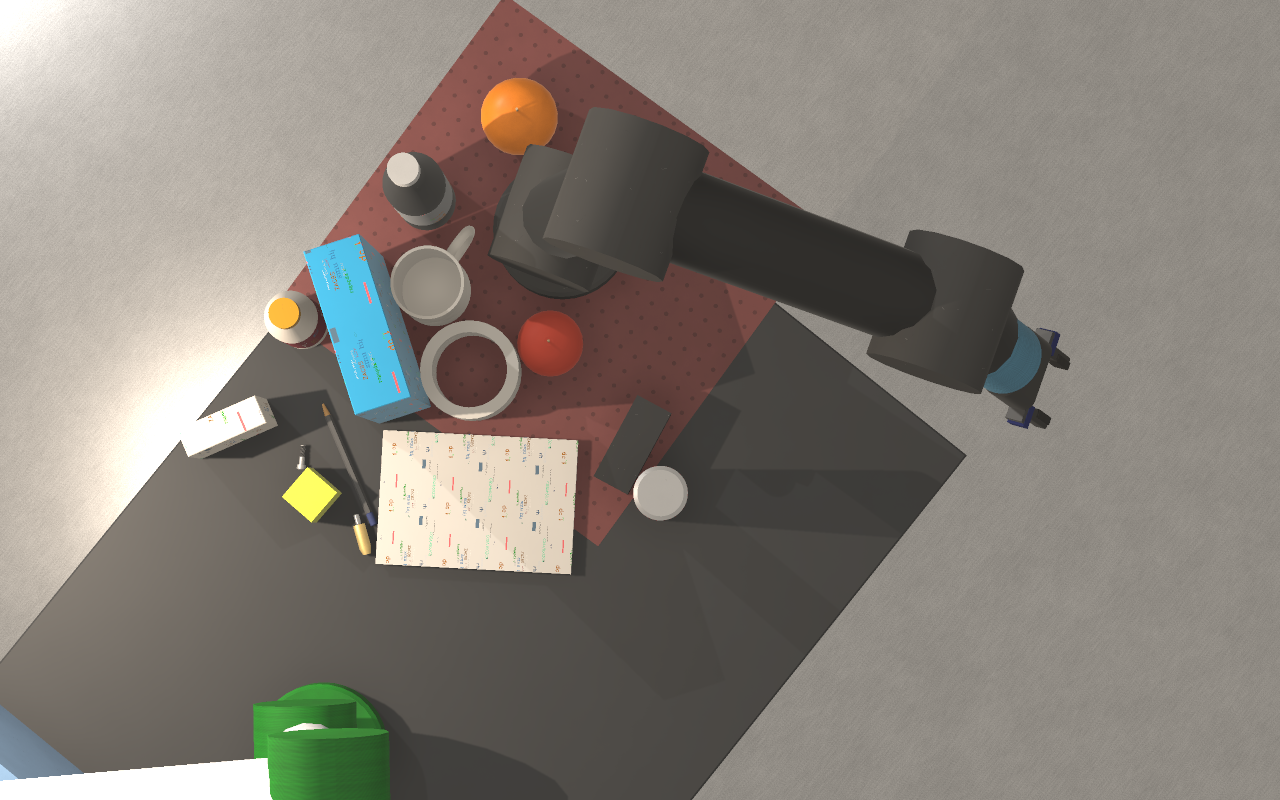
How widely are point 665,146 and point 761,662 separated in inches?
27.26

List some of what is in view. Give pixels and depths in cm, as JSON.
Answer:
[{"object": "mug", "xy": [433, 281], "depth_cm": 246.5}, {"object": "plug", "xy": [362, 536], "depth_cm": 244.5}]

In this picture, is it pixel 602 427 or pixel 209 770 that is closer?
pixel 209 770

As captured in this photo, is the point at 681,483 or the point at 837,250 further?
the point at 681,483

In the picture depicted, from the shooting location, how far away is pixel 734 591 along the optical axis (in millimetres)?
2451

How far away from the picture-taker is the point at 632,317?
2.47 meters

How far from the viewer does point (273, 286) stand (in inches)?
133.77

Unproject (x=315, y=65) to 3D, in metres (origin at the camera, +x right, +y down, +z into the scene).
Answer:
(-0.462, -0.476, 3.413)

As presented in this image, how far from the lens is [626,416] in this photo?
2.42 m

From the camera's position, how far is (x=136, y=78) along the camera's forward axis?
341.4cm

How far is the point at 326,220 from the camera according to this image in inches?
133.93

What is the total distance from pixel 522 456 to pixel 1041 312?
117.6 centimetres

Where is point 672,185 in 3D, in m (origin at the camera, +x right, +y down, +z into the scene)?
(0.027, -0.175, 1.961)

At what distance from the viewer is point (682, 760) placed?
2.44m

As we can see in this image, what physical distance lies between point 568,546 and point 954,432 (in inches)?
42.24

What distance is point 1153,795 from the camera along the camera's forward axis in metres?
3.35

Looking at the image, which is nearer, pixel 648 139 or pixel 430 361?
pixel 648 139

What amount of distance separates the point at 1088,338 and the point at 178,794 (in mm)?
1784
